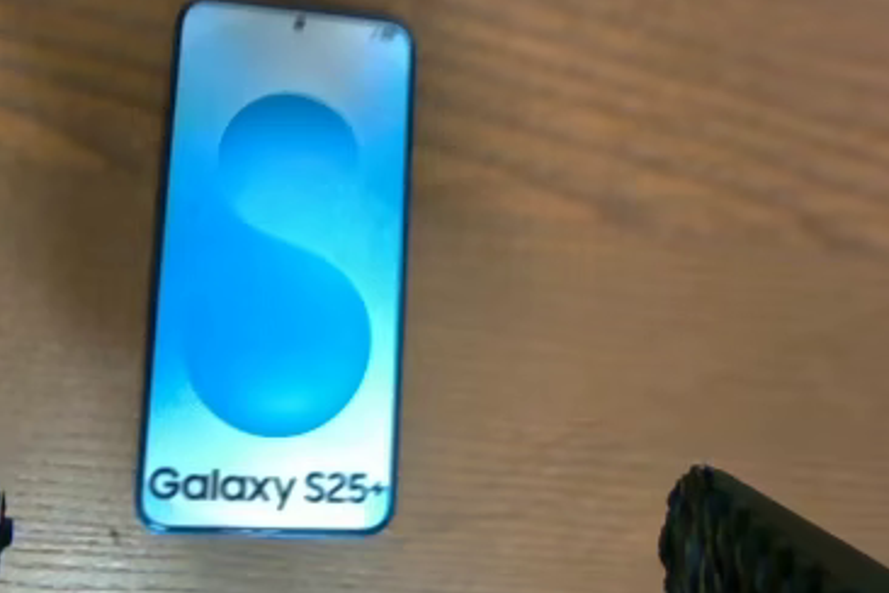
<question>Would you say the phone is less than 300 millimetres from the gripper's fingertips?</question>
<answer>yes</answer>
